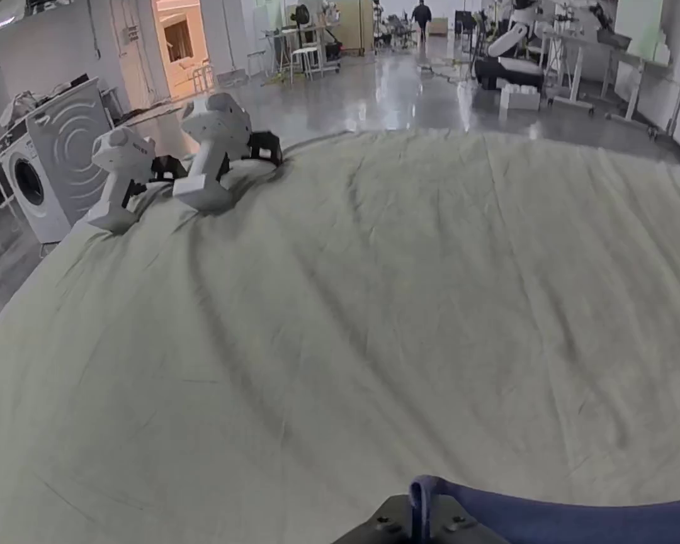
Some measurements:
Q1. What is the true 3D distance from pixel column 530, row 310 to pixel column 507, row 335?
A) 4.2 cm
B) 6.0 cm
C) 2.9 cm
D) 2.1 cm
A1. A)

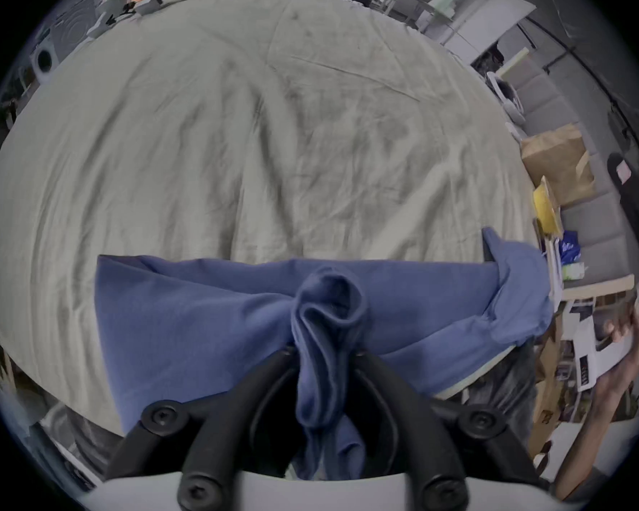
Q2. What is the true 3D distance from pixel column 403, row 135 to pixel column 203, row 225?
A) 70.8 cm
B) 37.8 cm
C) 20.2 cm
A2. C)

